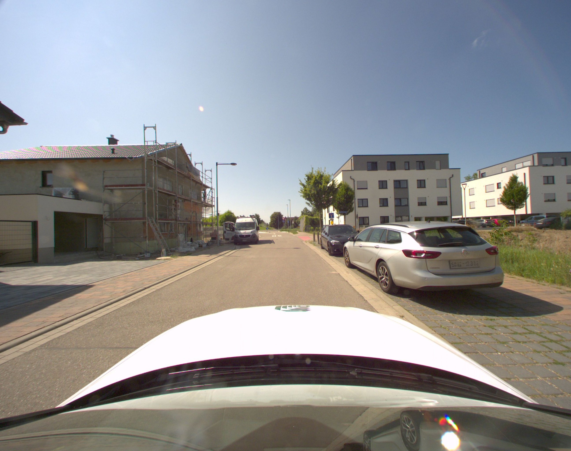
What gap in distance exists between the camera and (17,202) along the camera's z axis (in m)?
9.71

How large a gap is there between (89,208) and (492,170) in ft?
201

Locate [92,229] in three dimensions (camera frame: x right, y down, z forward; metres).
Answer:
(-13.10, 0.36, 14.19)

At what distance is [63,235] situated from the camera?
13642mm

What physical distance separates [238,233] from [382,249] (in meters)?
15.4

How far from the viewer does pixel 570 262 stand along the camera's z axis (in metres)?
4.68

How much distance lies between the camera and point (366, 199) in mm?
34210

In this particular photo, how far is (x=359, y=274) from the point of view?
6.31m

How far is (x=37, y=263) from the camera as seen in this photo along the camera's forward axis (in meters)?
9.58

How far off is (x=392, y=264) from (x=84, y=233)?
59.4 ft

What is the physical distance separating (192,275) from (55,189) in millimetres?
14284

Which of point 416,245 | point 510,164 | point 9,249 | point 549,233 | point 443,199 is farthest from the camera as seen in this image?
point 510,164

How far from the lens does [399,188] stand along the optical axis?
34062 mm

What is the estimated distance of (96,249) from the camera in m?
13.9

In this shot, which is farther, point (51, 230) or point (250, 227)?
point (250, 227)

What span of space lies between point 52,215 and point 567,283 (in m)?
18.1

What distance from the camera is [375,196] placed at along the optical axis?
111ft

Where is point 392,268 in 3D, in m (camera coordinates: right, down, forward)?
(2.03, 0.85, 4.20)

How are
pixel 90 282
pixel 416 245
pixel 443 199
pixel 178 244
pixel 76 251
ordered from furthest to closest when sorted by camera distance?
pixel 443 199 > pixel 178 244 > pixel 76 251 > pixel 90 282 > pixel 416 245

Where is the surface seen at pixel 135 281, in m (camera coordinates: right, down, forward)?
(-4.21, 1.56, 5.84)

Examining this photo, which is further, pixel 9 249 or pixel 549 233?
pixel 549 233

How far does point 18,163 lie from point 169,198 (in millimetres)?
8374
